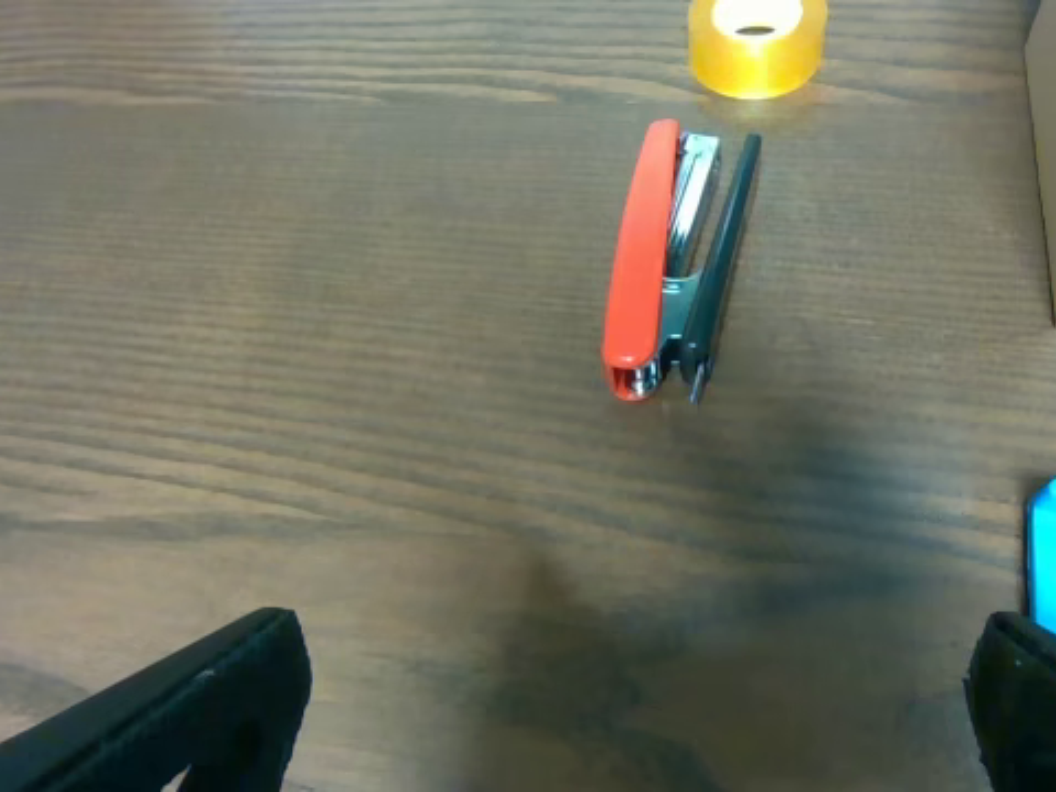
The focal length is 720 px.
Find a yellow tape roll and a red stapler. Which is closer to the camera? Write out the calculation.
Yellow tape roll: at (760, 40), depth ≈ 25.6 cm
Red stapler: at (661, 260), depth ≈ 20.7 cm
Compare the depths: 20.7 < 25.6
Closer to the camera: red stapler
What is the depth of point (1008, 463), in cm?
19.1
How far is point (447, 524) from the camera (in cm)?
19.9
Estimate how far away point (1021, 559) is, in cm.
17.8
